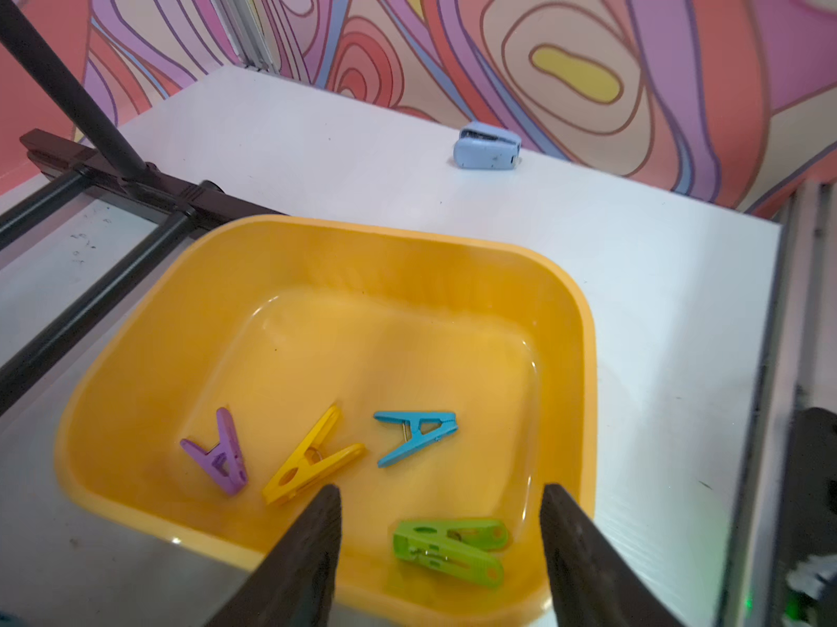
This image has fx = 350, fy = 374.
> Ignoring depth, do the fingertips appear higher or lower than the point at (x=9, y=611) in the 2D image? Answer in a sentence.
In the 2D image, the fingertips appear higher than the point at (x=9, y=611).
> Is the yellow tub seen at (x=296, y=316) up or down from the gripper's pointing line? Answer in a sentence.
For pointing at the yellow tub seen at (x=296, y=316), the required vertical shift in the end effector's frame is down.
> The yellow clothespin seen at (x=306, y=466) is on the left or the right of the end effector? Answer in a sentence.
Relative to the gripper, the yellow clothespin seen at (x=306, y=466) is on the left.
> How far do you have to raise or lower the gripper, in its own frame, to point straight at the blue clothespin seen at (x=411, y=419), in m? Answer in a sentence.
The up/down offset of the blue clothespin seen at (x=411, y=419) from the tool axis, in the gripper's frame, is 0.058 m down.
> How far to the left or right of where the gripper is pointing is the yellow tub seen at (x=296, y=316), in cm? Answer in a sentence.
The lateral offset of the yellow tub seen at (x=296, y=316) from the gripper fingertips is 10.6 cm to the left.
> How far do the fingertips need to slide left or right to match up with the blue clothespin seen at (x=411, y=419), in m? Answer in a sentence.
With respect to the gripper tips, the lateral displacement of the blue clothespin seen at (x=411, y=419) is 0.016 m to the left.
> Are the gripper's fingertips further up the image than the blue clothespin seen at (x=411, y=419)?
No.
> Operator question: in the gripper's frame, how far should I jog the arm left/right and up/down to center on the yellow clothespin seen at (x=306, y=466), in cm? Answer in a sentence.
The alignment correction needed for the yellow clothespin seen at (x=306, y=466) in the gripper's own frame is 7.3 cm to the left and 7.1 cm down.
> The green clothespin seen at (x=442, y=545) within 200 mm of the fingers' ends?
Yes.
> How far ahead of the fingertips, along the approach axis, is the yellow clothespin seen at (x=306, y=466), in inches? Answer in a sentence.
Ignoring sideways offset, the yellow clothespin seen at (x=306, y=466) is ahead of the fingertips along the tool axis by 2.9 in.
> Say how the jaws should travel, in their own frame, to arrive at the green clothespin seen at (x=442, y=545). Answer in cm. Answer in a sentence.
The fingertips will meet the green clothespin seen at (x=442, y=545) after a gripper-frame move of 0.1 cm to the right, 7.9 cm down and 3.8 cm forward.
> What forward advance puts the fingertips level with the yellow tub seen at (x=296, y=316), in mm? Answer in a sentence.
The approach-axis offset between the TCP and the yellow tub seen at (x=296, y=316) is 168 mm.
